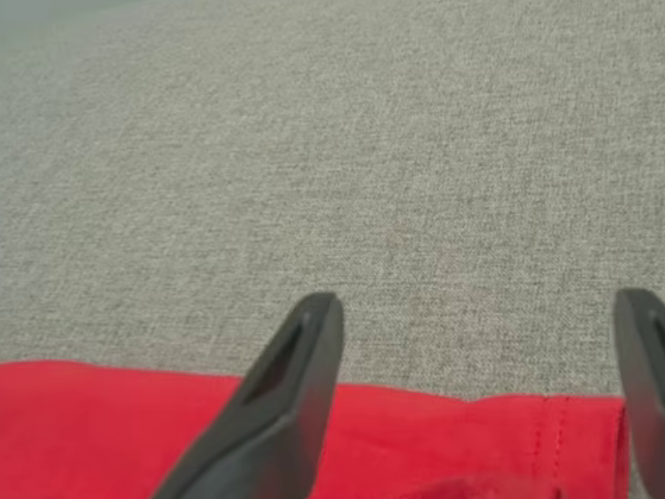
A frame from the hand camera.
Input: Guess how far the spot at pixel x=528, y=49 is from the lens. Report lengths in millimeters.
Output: Approximately 240 millimeters.
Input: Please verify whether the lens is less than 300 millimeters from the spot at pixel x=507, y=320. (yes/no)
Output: yes
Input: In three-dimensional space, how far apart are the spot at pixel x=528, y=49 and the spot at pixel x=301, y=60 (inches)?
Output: 3.9 inches
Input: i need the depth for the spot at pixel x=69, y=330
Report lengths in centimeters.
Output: 24.2 centimeters, roughly.
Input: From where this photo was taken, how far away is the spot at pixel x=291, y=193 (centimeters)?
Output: Its depth is about 23.8 centimeters.
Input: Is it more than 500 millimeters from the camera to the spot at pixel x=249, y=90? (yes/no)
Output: no
